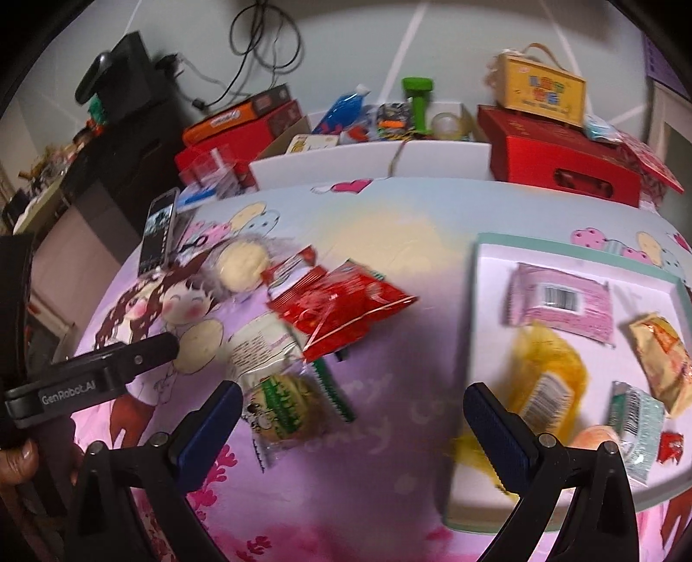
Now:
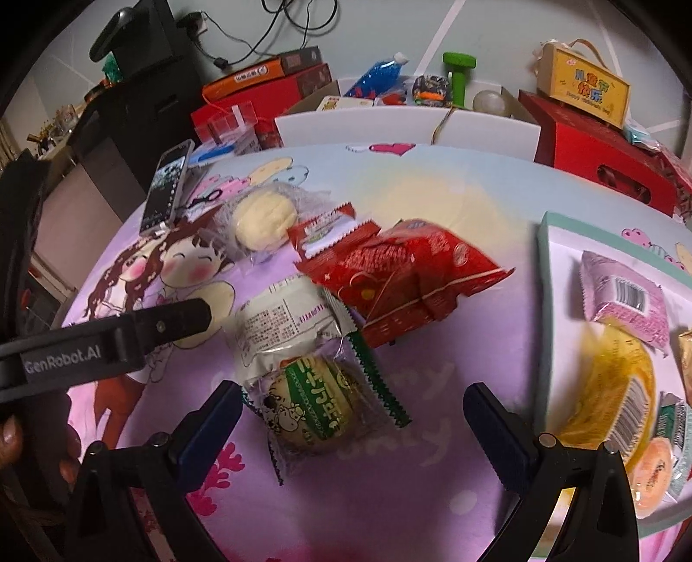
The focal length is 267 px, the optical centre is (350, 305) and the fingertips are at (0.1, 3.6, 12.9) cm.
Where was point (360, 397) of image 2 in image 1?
[316, 401]
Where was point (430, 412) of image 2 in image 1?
[373, 411]
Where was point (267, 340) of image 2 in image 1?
[248, 363]
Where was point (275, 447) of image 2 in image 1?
[257, 443]
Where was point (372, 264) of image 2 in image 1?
[314, 302]
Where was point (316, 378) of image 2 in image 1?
[284, 389]
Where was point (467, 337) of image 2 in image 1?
[404, 351]
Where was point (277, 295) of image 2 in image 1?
[254, 329]
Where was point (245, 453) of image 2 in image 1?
[236, 451]
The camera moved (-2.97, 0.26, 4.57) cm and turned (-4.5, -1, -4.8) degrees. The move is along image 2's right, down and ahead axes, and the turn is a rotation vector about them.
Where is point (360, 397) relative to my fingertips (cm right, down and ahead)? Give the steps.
Match in image 1: (316, 401)
Lens distortion: too large to triangulate
Depth by eye ≈ 13.5 cm
Right of the camera ≈ 0.5 cm
Down from the camera ≈ 4.9 cm
From the fingertips = (right, down, depth) - fingertips = (0.5, 4.9, 13.5) - (0.1, 3.6, 12.9) = (0.4, 1.3, 0.6) cm
Between the fingers? maybe
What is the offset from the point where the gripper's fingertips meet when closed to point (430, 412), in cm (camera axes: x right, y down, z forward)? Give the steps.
Match in image 1: (373, 411)
Lens distortion: too large to triangulate
Depth by eye ≈ 13.1 cm
Right of the camera ≈ 4.3 cm
Down from the camera ≈ 5.8 cm
From the fingertips = (right, down, depth) - fingertips = (4.3, 5.8, 13.1) - (0.1, 3.6, 12.9) = (4.2, 2.2, 0.2) cm
Between the fingers? no
